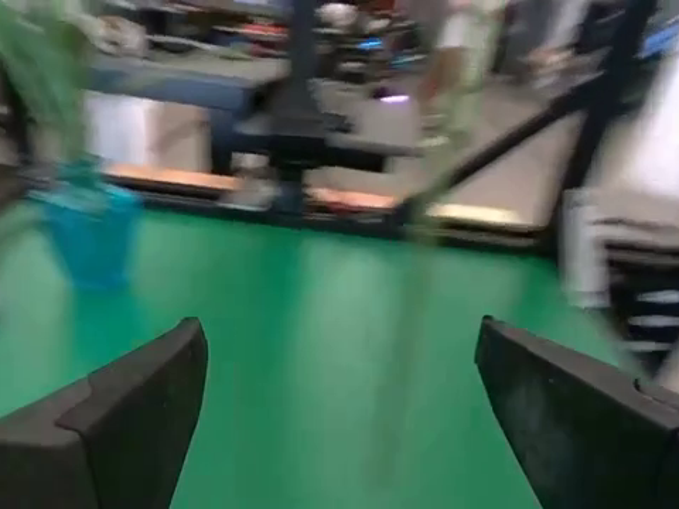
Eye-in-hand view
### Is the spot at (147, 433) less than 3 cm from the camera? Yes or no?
no

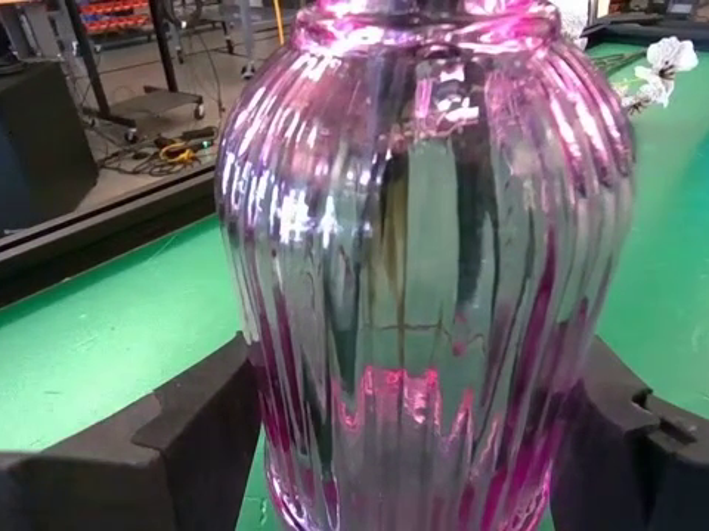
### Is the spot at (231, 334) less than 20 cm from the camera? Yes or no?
yes

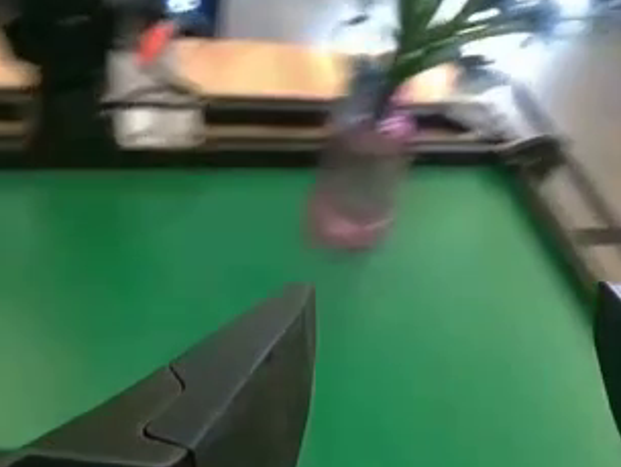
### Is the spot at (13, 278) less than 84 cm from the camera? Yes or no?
yes

